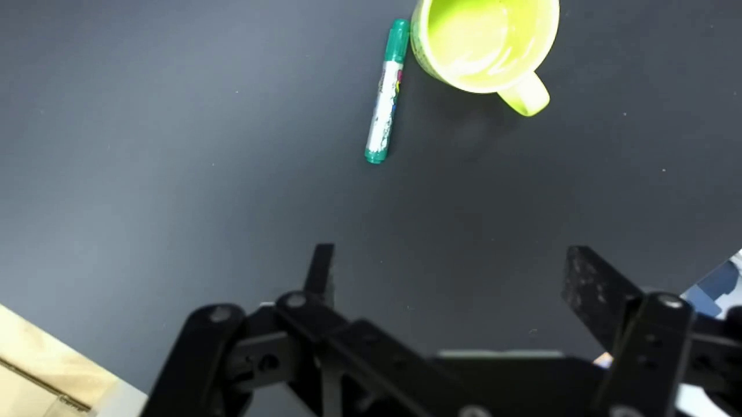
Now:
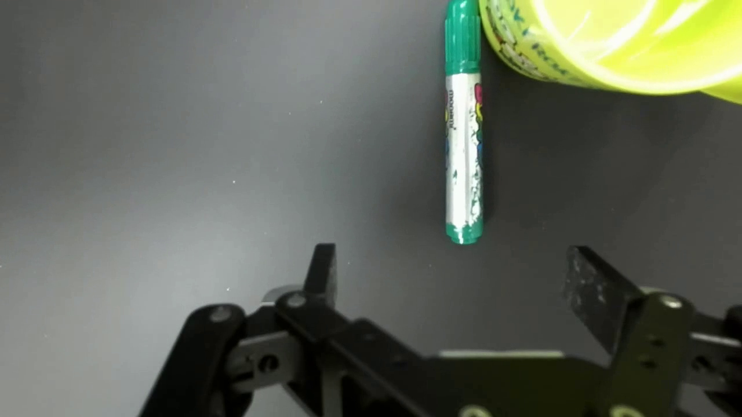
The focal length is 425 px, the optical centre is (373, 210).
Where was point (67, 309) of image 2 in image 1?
[85, 154]
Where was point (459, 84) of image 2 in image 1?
[390, 67]
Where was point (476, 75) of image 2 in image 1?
[400, 65]
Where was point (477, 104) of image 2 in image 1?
[397, 81]
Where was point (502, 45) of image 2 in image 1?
[415, 51]
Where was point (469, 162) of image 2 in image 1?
[386, 114]
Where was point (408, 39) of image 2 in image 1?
[367, 33]
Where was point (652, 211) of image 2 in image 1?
[481, 171]
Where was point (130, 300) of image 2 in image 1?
[137, 157]
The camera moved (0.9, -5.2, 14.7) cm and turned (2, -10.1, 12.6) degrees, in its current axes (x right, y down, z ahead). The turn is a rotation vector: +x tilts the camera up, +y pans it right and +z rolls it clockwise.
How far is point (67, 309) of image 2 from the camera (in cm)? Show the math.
Match in image 1: (85, 154)
Lens distortion: small
Without the rotation = (85, 154) rotated by (-2, 10.1, -12.6) degrees = (180, 224)
Shift in x = 180 - 67 = 113 px
Pixels from centre = 180 - 373 = -193 px
Depth = (focal length · move right - pixels from centre · move ahead) / shift = (425 · 0.9 - (-193) · 14.7) / 113 = (382.5 - (-2837.1)) / 113 = 3219.6 / 113 = 28.5 cm
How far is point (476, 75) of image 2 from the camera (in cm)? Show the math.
Match in image 1: (400, 65)
Lens distortion: small
Without the rotation = (400, 65) rotated by (-2, 10.1, -12.6) degrees = (444, 68)
Shift in x = 444 - 476 = -32 px
Pixels from centre = 444 - 373 = 71 px
Depth = (focal length · move right - pixels from centre · move ahead) / shift = (425 · 0.9 - 71 · 14.7) / (-32) = (382.5 - 1043.7) / (-32) = -661.2 / (-32) = 20.7 cm
